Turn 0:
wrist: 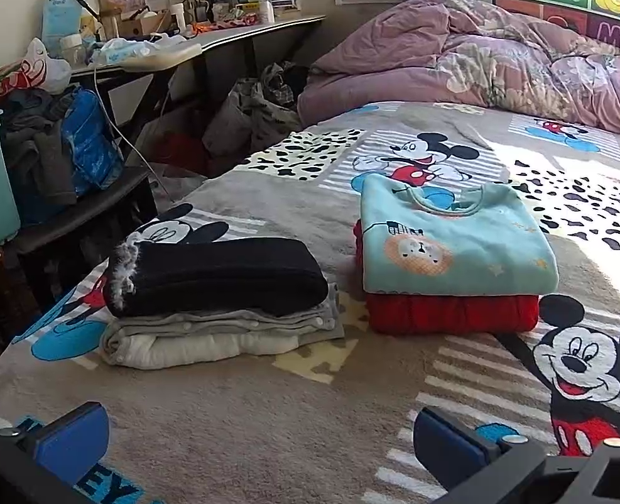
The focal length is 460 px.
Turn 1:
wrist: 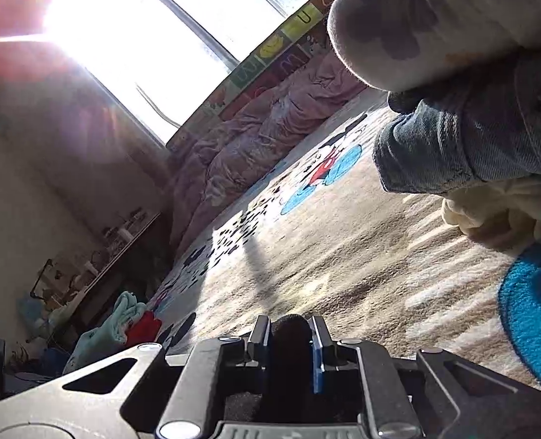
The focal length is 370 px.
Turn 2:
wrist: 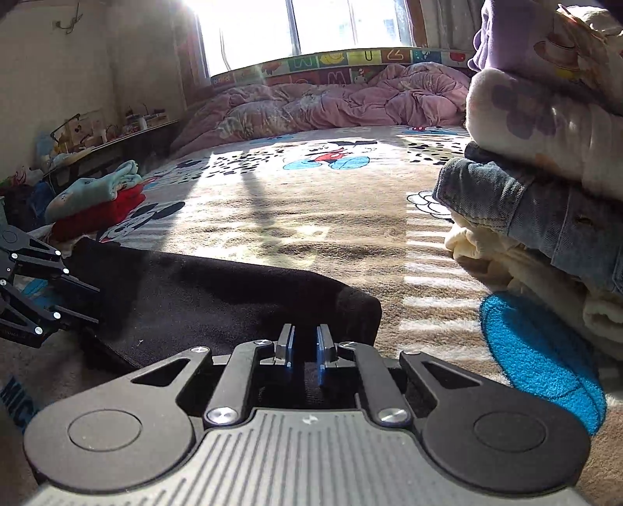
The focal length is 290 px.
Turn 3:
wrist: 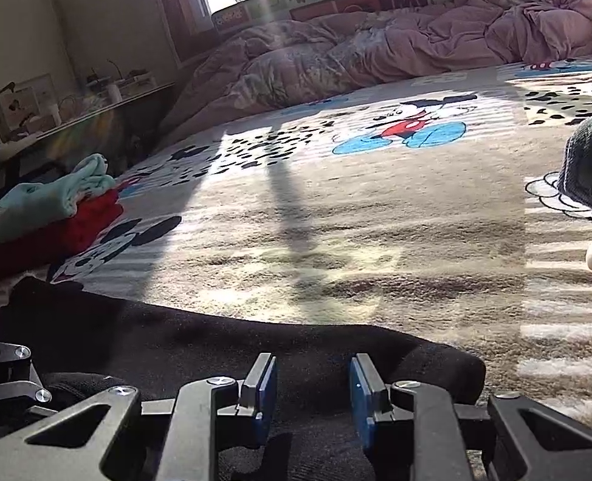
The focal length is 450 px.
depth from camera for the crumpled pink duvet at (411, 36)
About 122.3 cm.
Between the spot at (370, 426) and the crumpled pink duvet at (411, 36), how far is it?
I'd say 134.9 cm.
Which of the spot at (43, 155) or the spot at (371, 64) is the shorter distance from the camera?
It looks like the spot at (371, 64) is nearer.
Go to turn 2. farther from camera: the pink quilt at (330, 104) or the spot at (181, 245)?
The pink quilt at (330, 104), by depth.
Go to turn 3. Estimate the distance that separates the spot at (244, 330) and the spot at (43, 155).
I'd say 173.0 cm.
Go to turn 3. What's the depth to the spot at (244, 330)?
About 21.8 cm from the camera.
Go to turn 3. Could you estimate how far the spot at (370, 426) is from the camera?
I'd estimate 8.6 cm.
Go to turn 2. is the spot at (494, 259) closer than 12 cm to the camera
No.
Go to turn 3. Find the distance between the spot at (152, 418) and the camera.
Roughly 8.4 cm from the viewpoint.
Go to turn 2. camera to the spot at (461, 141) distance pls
Close to 70.9 cm.
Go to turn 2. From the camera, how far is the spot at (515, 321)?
Looks like 15.6 cm.
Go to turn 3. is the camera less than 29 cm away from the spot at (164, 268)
No.
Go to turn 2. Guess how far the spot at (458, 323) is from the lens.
16.8 cm, roughly.
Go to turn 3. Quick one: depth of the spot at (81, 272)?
Its depth is about 46.2 cm.
